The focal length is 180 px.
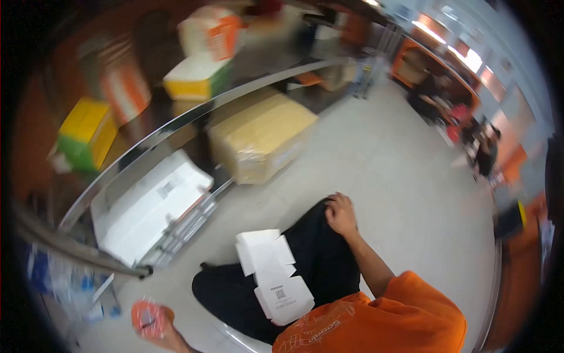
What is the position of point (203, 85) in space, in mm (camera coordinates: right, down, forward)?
(-164, -185, 297)

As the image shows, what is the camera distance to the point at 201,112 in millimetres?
349

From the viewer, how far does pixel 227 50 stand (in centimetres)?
31.3

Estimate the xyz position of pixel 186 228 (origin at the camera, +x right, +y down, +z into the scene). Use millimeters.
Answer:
(-305, 156, 481)

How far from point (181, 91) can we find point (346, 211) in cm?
54.5

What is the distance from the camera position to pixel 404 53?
5.575ft

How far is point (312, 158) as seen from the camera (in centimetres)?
91.8

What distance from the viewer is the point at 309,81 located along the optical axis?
3.191 ft

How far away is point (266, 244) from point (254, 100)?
0.515 metres

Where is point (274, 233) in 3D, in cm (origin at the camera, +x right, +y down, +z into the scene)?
(-3.6, 18.8, 59.2)

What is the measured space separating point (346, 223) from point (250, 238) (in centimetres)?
30.4

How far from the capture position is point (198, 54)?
0.308 meters

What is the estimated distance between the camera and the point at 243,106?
592 millimetres

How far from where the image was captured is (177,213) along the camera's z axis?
0.368 m

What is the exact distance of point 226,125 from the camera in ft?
1.728

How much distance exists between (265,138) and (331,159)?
540mm

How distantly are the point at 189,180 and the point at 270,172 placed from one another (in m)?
0.310
